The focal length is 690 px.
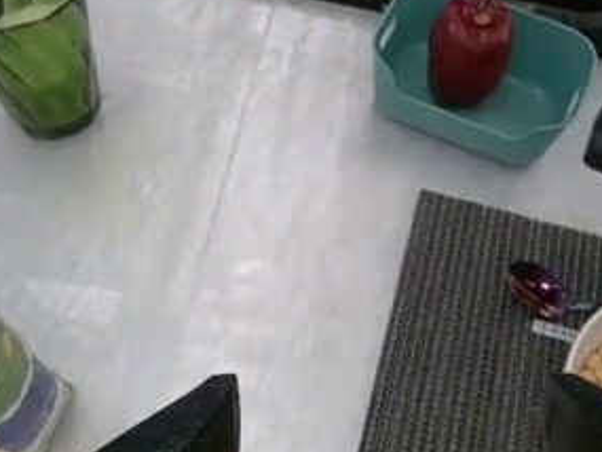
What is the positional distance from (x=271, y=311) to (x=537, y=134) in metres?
0.224

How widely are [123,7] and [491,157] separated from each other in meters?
0.324

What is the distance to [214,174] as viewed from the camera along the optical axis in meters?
0.504

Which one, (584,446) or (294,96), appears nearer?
(584,446)

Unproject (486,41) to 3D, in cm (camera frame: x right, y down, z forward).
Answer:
(13.2, -12.9, 48.9)

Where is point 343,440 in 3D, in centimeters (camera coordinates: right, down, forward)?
(2.6, 13.0, 40.3)

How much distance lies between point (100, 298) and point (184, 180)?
106 millimetres

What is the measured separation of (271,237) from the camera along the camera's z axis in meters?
0.477

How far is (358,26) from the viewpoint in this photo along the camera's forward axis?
0.593 metres

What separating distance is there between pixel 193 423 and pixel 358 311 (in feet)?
1.218

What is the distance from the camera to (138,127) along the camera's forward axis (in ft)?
1.713

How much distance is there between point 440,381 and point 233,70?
29.4cm

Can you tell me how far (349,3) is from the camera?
0.606 metres

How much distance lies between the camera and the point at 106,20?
57.8 centimetres

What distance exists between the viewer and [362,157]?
520mm

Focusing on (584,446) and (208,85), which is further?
(208,85)

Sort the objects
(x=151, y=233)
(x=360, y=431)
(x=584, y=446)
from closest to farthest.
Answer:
(x=584, y=446)
(x=360, y=431)
(x=151, y=233)

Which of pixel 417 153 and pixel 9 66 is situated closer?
pixel 9 66

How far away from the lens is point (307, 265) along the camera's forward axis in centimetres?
46.7

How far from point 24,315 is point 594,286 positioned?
0.382 meters

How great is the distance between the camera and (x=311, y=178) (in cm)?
50.6

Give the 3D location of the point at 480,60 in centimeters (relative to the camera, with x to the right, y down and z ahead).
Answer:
(12.9, -11.8, 49.5)

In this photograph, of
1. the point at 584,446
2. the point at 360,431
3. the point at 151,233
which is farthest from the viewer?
the point at 151,233
